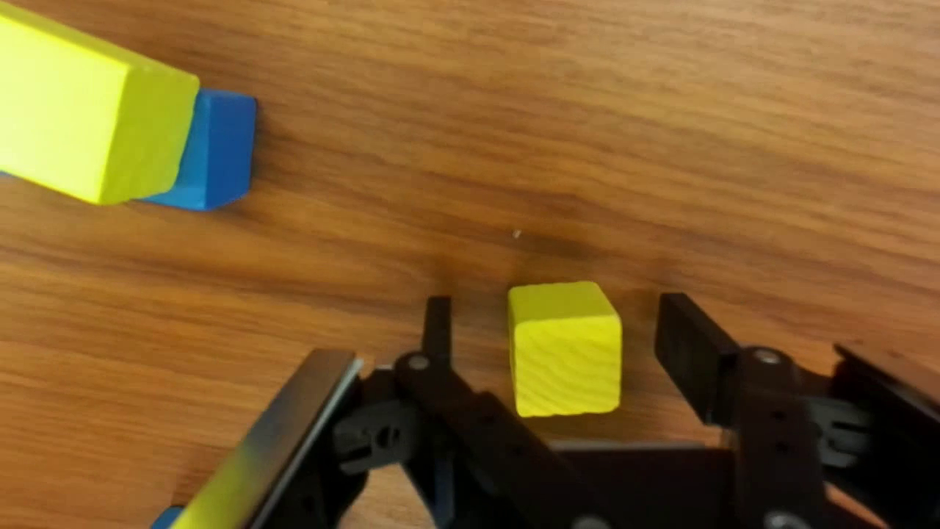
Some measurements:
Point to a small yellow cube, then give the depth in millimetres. [567, 360], 144 millimeters
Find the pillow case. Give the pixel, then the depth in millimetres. Not visible
